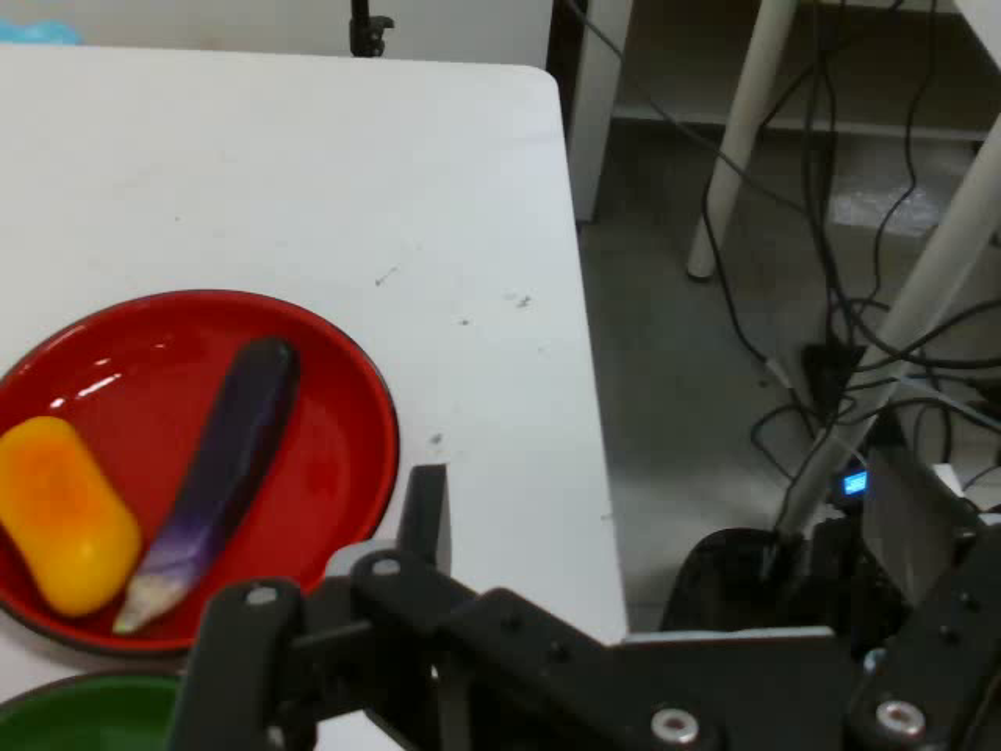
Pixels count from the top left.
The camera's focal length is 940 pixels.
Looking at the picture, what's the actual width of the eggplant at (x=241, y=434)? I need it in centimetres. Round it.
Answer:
I'd estimate 4 cm.
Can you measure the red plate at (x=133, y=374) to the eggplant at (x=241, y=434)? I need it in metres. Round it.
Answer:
Estimated: 0.10 m.
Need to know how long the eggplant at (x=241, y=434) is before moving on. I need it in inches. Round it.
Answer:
7 in.
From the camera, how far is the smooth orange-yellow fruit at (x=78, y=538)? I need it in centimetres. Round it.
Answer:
The smooth orange-yellow fruit at (x=78, y=538) sits about 48 cm away.
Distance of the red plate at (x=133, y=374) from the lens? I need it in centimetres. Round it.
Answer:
Estimated at 59 cm.
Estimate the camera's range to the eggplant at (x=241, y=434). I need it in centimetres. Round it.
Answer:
Roughly 53 cm from the viewpoint.
